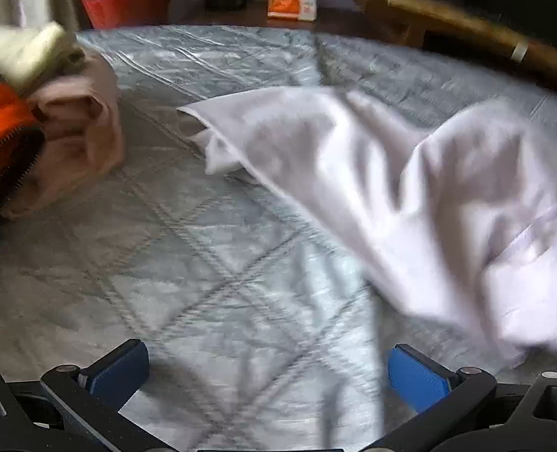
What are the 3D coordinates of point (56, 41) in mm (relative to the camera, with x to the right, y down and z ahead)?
(-141, -124, 189)

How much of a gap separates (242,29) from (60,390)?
0.463 meters

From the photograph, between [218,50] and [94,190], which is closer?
[94,190]

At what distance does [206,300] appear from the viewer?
16.8cm

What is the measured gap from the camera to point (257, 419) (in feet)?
0.434

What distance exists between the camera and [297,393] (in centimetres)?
14.1

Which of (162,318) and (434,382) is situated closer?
(434,382)

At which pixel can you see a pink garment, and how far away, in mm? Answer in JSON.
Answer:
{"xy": [81, 135], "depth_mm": 217}

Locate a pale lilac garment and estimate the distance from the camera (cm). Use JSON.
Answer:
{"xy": [447, 205], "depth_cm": 20.0}

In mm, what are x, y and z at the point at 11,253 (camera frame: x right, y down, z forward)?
(-151, 12, 173)

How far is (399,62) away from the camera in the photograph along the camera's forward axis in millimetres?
410

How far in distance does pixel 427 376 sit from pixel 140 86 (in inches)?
12.70

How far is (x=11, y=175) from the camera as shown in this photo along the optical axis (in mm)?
179

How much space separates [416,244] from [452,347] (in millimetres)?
54

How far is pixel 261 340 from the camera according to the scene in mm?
157

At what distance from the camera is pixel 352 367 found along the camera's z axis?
0.491ft

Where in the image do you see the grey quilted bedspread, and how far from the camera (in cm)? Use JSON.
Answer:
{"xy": [191, 276], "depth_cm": 17.7}

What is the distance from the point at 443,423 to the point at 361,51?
0.441m

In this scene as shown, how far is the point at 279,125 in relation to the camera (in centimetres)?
22.7

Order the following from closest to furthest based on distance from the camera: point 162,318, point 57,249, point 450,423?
point 450,423 < point 162,318 < point 57,249
